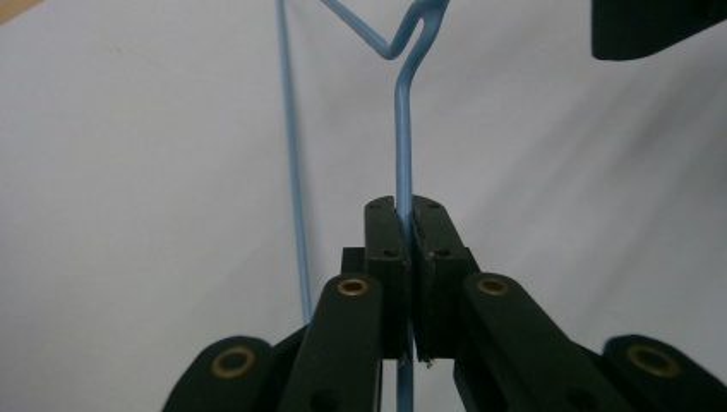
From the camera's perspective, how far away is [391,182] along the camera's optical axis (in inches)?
7.60

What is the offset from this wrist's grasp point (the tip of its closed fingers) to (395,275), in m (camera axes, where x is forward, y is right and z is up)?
(-0.038, -0.003, -0.007)

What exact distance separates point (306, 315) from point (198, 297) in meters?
0.05

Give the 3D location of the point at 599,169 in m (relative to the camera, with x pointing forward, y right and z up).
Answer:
(0.186, 0.118, 0.019)

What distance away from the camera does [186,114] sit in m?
0.23

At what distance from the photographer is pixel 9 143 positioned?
0.745ft

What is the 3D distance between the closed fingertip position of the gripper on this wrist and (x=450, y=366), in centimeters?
7.4

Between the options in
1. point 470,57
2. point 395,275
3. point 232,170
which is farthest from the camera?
point 470,57

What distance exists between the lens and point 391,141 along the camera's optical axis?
0.669 ft

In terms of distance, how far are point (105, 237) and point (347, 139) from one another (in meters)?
0.14

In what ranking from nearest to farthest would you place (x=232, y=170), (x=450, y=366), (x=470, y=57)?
(x=450, y=366), (x=232, y=170), (x=470, y=57)

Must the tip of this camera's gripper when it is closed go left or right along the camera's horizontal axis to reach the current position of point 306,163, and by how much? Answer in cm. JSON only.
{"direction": "left", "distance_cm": 4.1}

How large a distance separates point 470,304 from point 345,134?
0.517ft

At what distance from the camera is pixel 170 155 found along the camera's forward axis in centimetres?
21.3

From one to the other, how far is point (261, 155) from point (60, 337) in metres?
0.13

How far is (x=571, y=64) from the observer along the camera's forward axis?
0.22m

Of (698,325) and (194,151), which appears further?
(194,151)

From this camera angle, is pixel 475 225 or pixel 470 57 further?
pixel 470 57

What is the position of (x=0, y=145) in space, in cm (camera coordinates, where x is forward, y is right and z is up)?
(22.7, -22.3, 3.8)

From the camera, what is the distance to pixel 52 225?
19.9 cm

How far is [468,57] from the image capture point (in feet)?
0.74

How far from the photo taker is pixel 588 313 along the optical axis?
0.16 metres

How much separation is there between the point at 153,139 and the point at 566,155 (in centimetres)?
23.1

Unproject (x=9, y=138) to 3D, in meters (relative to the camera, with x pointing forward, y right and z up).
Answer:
(0.229, -0.219, 0.042)

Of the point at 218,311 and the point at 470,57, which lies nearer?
the point at 218,311

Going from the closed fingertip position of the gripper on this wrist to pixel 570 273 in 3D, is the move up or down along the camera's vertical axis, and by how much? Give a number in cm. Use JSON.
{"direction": "down", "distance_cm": 2.3}

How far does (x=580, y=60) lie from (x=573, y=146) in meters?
0.06
